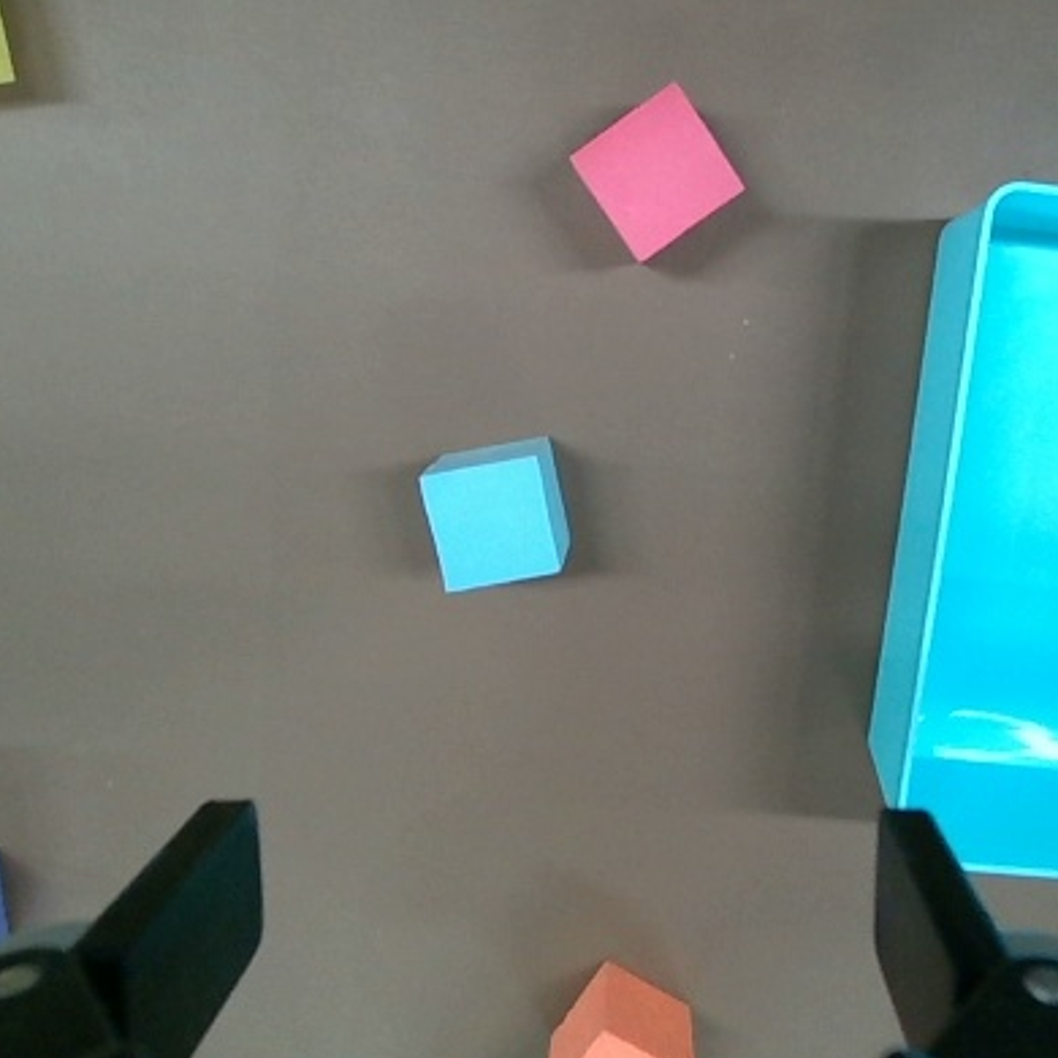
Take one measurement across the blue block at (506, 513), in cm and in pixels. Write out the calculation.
Physical size ≈ 6.4 cm
Edges: (431, 527), (562, 503)
Size in pixels = √((562 − 431)² + (527 − 503)²) = 133 px
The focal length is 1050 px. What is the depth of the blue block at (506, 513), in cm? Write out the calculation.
Depth = focal length × physical size / size in pixels = 1050 × 6.4 / 133 = 50.5 cm
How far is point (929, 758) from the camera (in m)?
0.594
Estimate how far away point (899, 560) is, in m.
0.571
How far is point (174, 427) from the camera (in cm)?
56.2
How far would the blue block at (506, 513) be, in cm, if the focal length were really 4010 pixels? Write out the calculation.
Depth = focal length × physical size / size in pixels = 4010 × 6.4 / 133 = 193.0 cm
